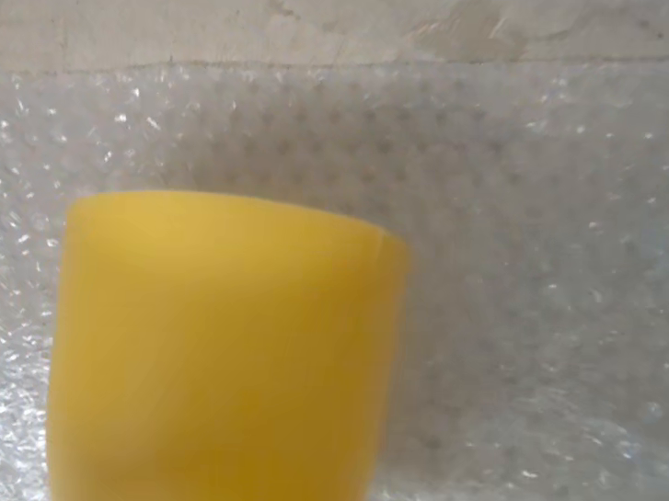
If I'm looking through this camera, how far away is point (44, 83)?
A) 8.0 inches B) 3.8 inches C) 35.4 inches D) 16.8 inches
A)
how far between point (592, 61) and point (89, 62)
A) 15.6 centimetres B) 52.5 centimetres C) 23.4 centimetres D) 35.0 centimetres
A)
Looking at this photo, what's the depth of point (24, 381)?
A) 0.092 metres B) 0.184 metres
B)
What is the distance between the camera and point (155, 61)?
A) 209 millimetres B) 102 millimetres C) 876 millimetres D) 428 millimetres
A)
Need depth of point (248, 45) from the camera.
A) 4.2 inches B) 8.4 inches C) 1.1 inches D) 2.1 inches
B)
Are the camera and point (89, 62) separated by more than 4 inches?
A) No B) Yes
B)
